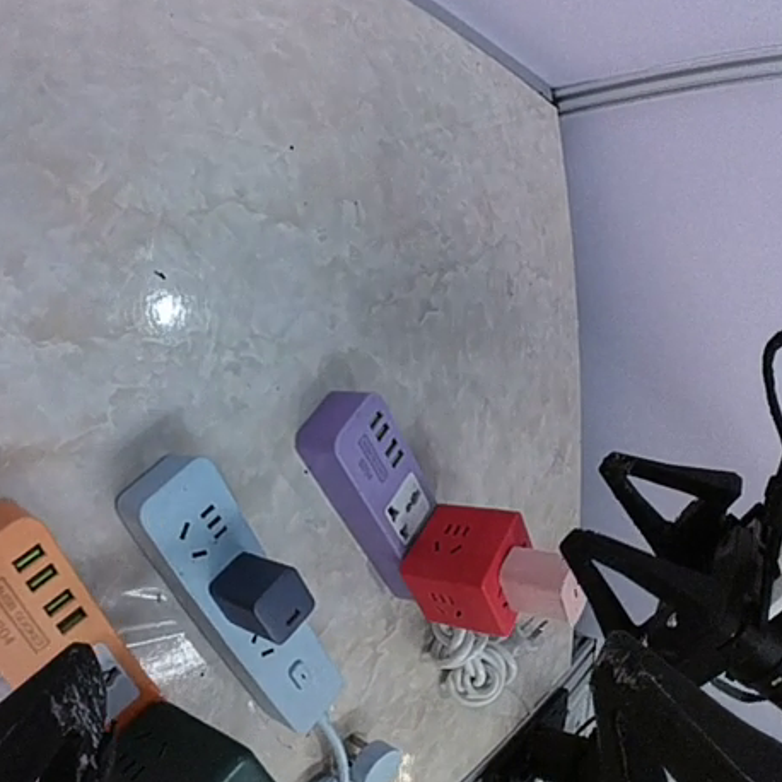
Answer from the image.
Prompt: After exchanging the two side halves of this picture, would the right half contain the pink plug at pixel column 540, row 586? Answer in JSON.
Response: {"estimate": "no"}

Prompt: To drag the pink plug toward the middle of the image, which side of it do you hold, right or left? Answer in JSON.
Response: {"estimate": "left"}

